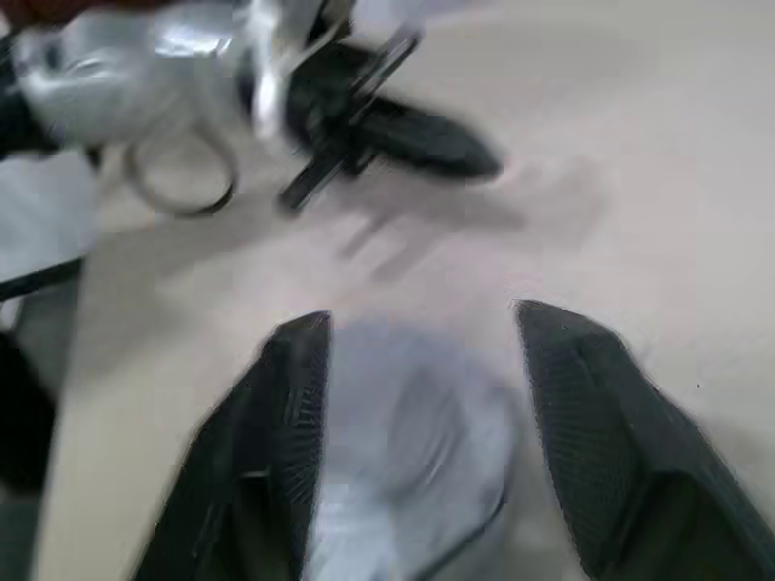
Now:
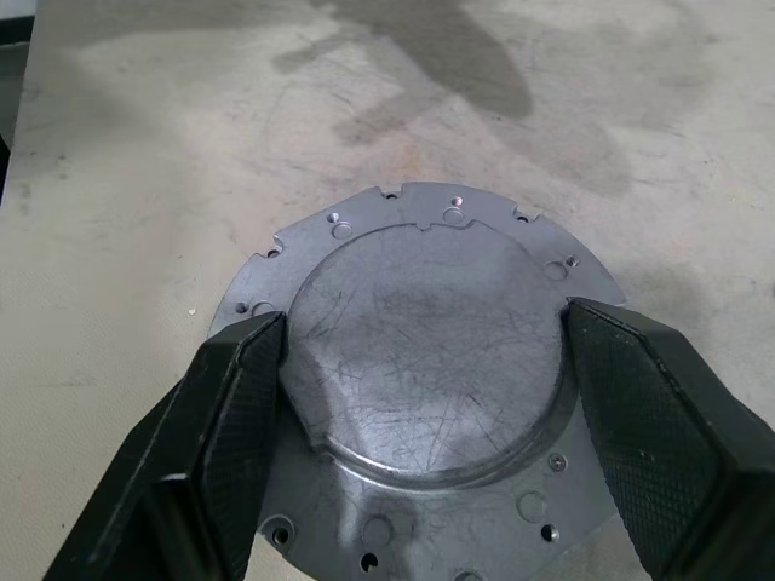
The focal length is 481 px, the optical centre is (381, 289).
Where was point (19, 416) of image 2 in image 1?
[130, 536]
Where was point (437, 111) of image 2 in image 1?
[418, 269]
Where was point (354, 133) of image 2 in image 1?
[360, 295]
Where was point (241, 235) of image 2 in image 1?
hidden
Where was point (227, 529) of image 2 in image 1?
on the gripper
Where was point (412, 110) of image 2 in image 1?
[400, 272]
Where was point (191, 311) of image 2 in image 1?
hidden
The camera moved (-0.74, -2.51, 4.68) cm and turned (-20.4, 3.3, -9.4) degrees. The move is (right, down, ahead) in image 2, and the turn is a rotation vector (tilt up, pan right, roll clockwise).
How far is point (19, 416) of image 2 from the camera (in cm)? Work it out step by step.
In image 1: (130, 536)
Lens distortion: small
With the camera's turn undone = (130, 536) rotated by (20.4, -3.3, 9.4) degrees = (98, 309)
Disparity in y = 309 - 416 = -107 px
Pixels from centre = 309 - 289 = 20 px
Depth = (focal length * move down - pixels from centre * move ahead) / disparity = (481 * (-2.51) - 20 * 4.68) / (-107) = (-1207.31 - 93.6) / (-107) = -1300.91 / (-107) = 12.2 cm
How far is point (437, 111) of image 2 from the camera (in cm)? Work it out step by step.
In image 1: (418, 269)
Lens distortion: small
With the camera's turn undone = (418, 269) rotated by (20.4, -3.3, 9.4) degrees = (410, 93)
Disparity in x = 410 - 437 = -27 px
Pixels from centre = 410 - 381 = 29 px
Depth = (focal length * move right - pixels from centre * move ahead) / disparity = (481 * (-0.74) - 29 * 4.68) / (-27) = (-355.94 - 135.72) / (-27) = -491.66 / (-27) = 18.2 cm
